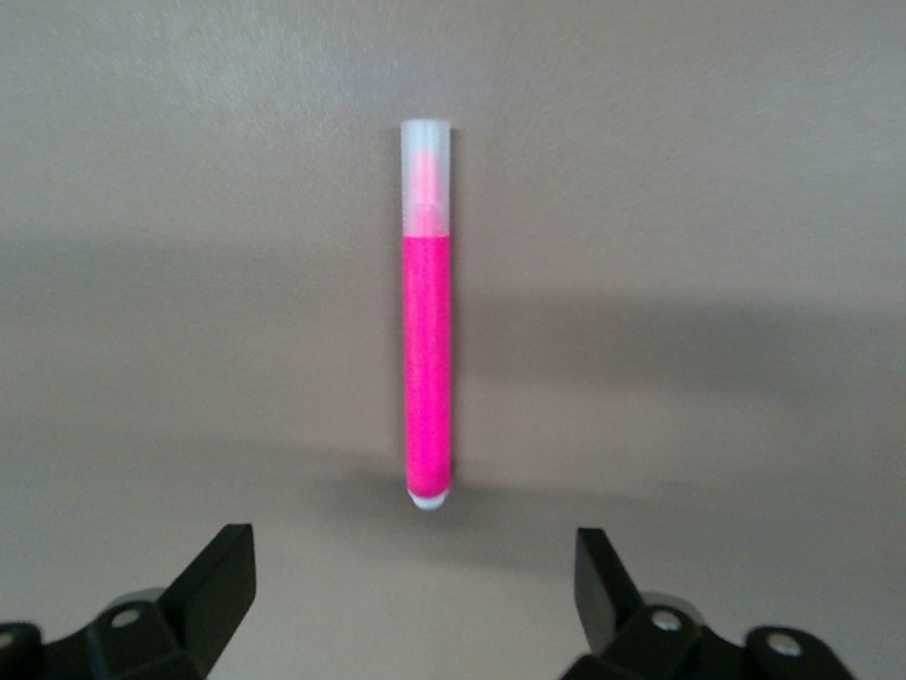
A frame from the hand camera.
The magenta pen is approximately 1.5 cm in width.
